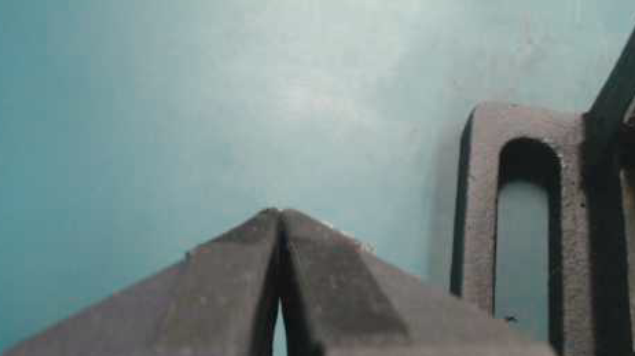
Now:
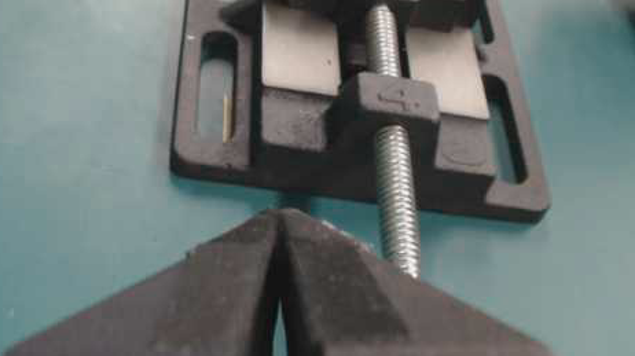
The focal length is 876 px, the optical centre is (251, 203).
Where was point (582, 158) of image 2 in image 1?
out of view
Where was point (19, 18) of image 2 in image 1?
out of view
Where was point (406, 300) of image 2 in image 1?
on the gripper
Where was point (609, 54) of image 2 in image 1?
out of view
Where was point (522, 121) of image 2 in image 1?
out of view
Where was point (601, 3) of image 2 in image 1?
out of view
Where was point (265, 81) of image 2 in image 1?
out of view
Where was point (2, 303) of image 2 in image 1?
out of view
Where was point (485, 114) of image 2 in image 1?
out of view
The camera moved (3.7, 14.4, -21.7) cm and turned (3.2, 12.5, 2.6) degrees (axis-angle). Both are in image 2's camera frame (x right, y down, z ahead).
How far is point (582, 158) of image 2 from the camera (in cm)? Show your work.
Match in image 1: out of view, so can't triangulate
Estimated depth: about 41.6 cm
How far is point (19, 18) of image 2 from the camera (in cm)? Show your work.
Match in image 1: out of view, so can't triangulate
Estimated depth: about 39.8 cm
